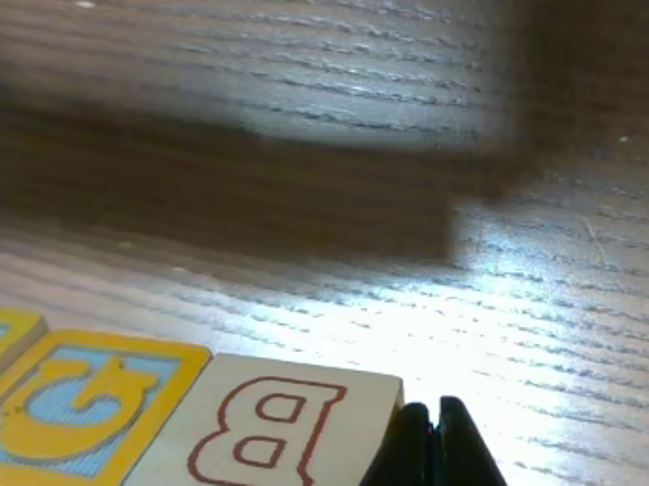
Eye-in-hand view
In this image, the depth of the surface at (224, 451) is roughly 9.2 centimeters.
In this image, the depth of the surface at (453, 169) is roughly 11.6 centimeters.
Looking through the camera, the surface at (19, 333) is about 11.8 centimeters away.
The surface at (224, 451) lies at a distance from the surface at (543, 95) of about 7.8 centimeters.
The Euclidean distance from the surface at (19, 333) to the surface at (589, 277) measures 10.6 centimeters.
